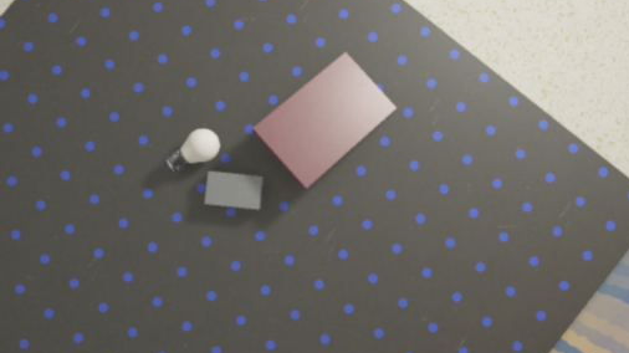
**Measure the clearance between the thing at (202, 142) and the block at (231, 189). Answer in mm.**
15 mm

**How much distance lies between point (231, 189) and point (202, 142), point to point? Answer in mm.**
83 mm

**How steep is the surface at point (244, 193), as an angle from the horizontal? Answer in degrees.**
0°

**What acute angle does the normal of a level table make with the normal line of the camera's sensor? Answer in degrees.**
0°

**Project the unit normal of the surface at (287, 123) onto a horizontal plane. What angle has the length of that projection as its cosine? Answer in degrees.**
73°

